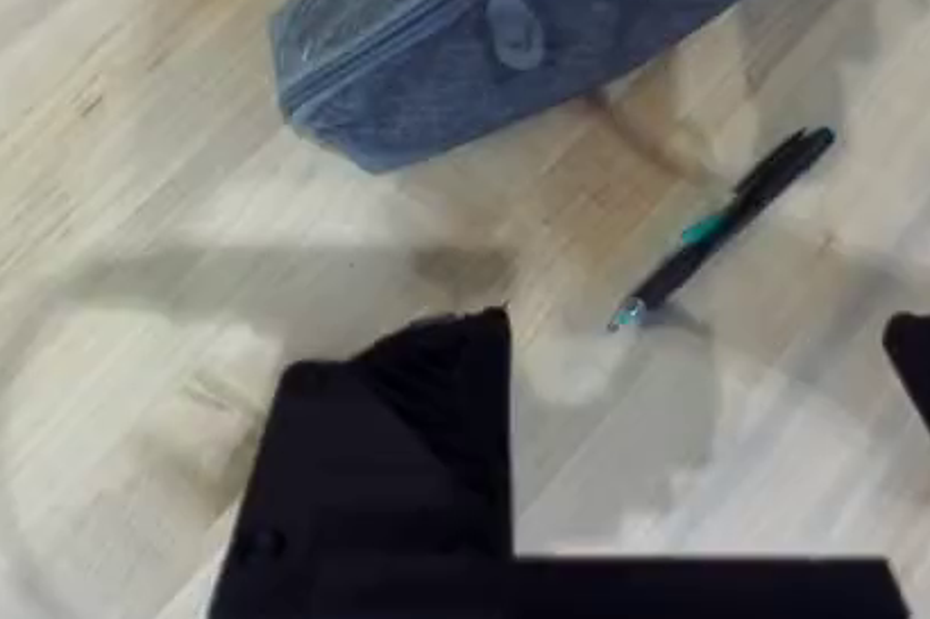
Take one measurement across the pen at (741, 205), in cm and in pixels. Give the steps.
Physical size ≈ 14.2 cm
Edge pixels: (609, 328), (824, 129)
Size in pixels = √((824 − 609)² + (328 − 129)²) = 293 px
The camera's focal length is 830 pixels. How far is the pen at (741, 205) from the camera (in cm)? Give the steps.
Distance = focal length × physical size ÷ size in pixels = 830 × 14.2 ÷ 293 = 40.2 cm
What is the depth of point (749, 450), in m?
0.38
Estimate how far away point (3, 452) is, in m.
0.30
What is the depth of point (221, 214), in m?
0.33
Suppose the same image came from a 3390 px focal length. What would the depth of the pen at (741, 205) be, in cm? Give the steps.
Distance = focal length × physical size ÷ size in pixels = 3390 × 14.2 ÷ 293 = 164.3 cm
